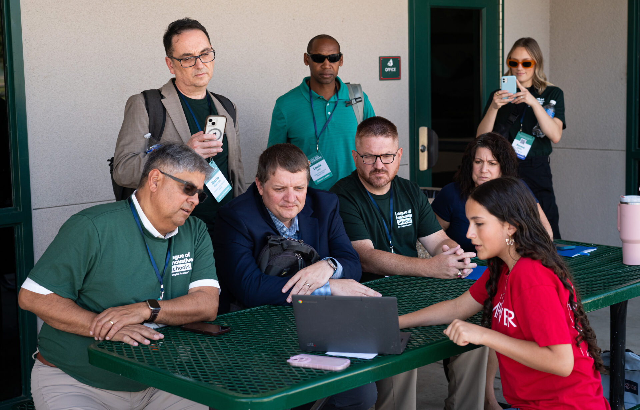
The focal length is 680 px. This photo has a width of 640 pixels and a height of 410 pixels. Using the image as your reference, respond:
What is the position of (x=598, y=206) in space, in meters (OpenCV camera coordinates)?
(2.50, 0.02, 6.13)

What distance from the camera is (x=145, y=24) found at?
3.99 meters

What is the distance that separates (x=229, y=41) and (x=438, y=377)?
2.43 metres

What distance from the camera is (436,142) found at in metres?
5.46

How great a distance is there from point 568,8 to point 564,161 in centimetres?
139

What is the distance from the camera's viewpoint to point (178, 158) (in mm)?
2357

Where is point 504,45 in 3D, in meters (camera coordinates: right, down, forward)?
(1.60, -1.38, 5.93)

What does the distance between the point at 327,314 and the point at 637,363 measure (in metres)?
1.86

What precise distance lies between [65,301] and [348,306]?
0.94 metres

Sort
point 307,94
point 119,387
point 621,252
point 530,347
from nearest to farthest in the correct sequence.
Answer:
point 530,347
point 119,387
point 621,252
point 307,94

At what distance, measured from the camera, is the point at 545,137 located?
4754 mm

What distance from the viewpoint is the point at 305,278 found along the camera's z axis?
8.40ft

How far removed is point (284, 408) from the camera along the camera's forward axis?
5.29ft

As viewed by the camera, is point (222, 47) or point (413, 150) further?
point (413, 150)

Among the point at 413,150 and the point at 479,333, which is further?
the point at 413,150

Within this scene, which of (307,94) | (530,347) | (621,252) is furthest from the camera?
(307,94)

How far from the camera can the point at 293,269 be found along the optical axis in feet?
8.77

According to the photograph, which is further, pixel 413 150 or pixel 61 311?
pixel 413 150

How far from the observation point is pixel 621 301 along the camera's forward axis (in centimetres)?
249

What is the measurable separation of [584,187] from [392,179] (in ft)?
11.6

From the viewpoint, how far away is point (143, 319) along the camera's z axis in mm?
2145

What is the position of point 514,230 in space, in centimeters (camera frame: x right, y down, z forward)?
(59, 8, 208)

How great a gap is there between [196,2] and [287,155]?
72.3 inches
